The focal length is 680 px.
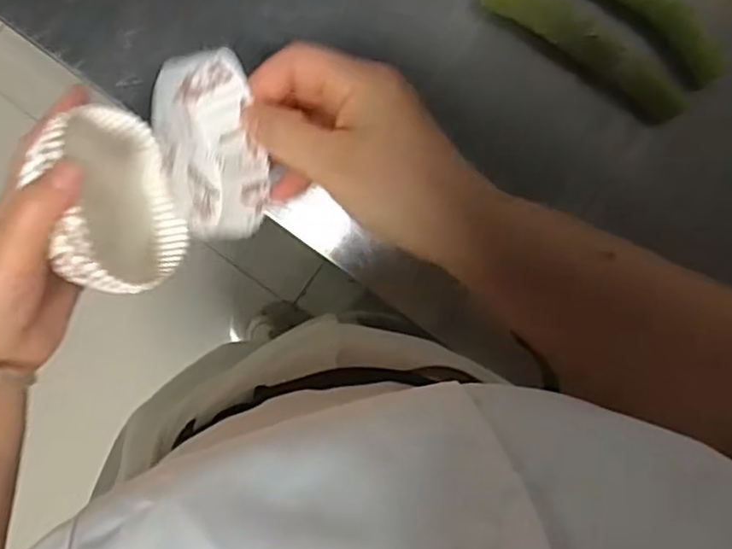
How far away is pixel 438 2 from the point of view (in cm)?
56.3

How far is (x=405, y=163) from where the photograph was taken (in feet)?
0.94

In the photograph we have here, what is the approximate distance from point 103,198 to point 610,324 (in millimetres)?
309

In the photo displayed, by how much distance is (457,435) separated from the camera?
0.23 metres

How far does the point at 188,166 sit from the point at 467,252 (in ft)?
0.48

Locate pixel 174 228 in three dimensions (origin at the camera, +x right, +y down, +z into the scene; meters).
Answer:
(-0.119, -0.029, 0.417)

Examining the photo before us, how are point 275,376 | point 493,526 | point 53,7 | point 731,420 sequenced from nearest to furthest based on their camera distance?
point 493,526, point 731,420, point 275,376, point 53,7

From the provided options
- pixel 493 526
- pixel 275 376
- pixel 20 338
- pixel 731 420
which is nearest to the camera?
pixel 493 526

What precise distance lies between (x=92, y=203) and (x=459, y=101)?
1.024 feet

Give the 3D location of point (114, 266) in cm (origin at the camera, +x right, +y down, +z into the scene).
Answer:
(-16.2, -0.5, 43.1)

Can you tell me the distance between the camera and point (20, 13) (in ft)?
1.78

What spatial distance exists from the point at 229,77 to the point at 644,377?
23.9 cm

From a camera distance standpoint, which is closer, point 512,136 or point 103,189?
point 103,189

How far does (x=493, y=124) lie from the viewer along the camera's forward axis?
581mm

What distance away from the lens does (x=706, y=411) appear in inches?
12.28

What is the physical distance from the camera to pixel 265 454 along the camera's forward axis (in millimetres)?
238

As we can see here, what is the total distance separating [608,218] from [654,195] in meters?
0.05

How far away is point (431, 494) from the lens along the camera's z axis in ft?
0.70

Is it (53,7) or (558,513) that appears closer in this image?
(558,513)

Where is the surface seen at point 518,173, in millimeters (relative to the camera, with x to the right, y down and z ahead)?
(132, -88, 589)

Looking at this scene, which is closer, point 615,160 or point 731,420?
point 731,420

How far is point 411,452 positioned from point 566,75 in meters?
0.45

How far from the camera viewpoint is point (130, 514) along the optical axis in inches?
8.83
